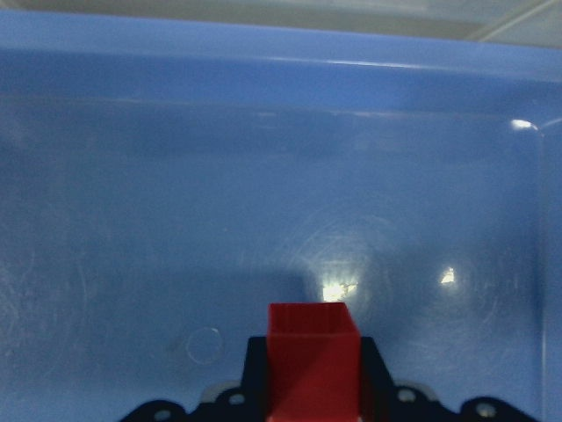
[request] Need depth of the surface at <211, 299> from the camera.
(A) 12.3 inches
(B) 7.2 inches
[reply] (B) 7.2 inches
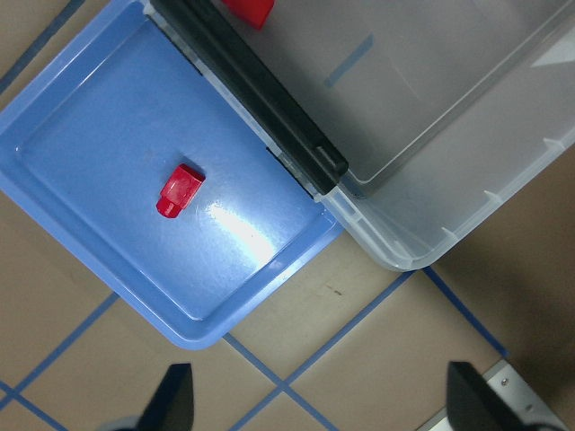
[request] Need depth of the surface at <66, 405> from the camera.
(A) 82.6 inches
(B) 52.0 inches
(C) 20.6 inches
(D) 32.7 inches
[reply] (C) 20.6 inches
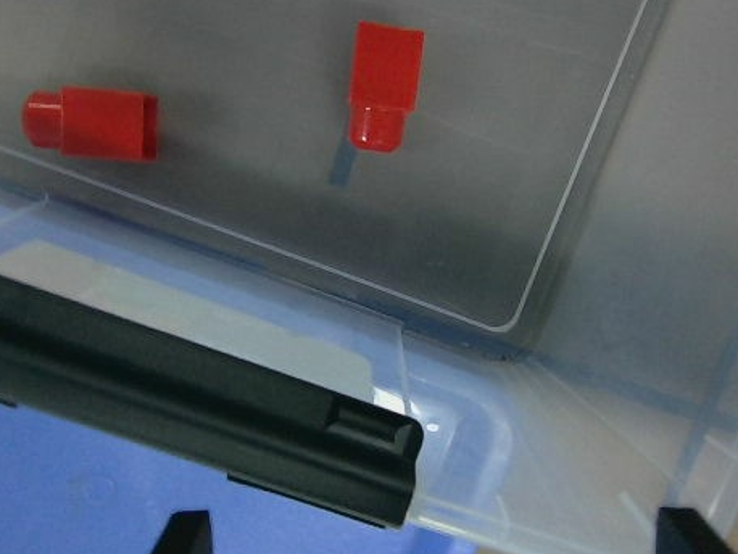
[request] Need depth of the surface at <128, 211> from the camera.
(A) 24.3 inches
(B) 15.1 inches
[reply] (B) 15.1 inches
